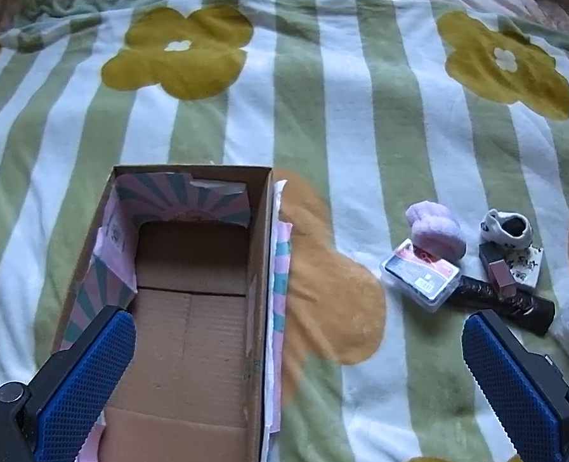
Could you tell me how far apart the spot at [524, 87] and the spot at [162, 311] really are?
Roughly 63.5cm
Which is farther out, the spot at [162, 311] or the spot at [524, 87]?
The spot at [524, 87]
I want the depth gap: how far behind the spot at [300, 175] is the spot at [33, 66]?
Roughly 12.5cm
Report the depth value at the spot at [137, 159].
Roughly 48.1cm
